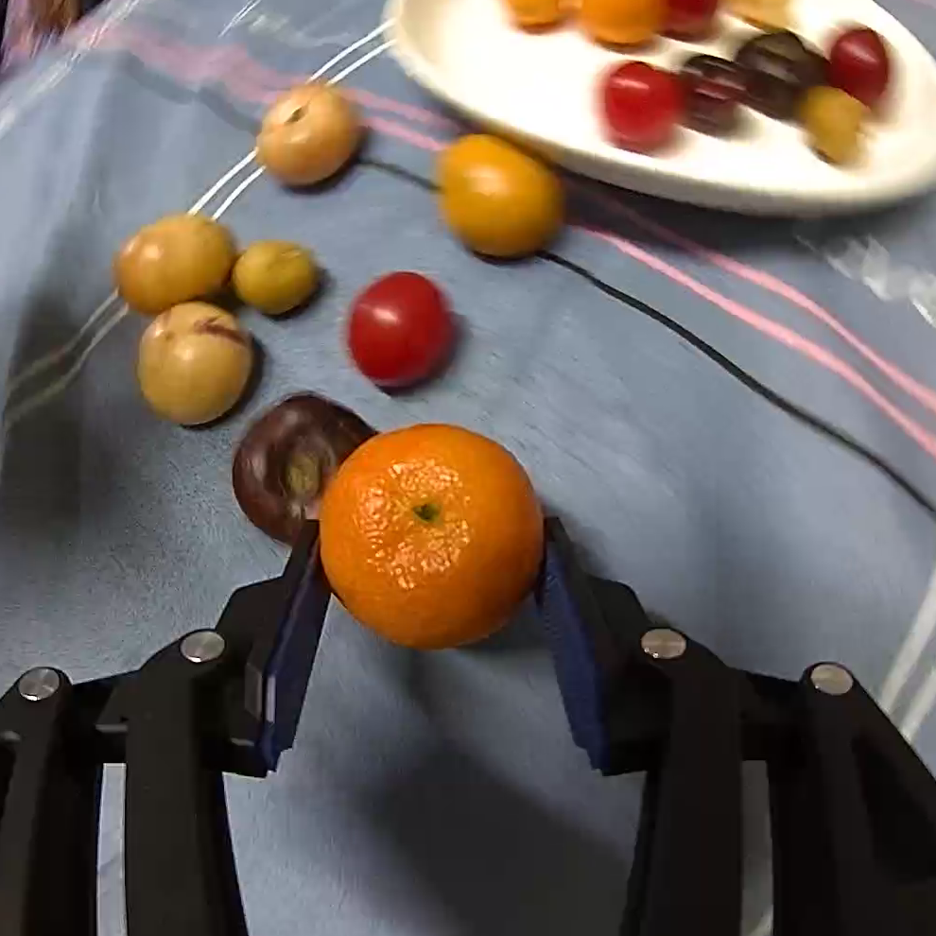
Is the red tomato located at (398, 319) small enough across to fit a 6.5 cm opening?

yes

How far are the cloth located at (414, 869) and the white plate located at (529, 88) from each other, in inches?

10.7 in

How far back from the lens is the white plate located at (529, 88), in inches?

8.5 in

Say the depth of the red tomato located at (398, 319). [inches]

6.2 in

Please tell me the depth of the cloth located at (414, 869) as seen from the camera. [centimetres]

11.1 cm

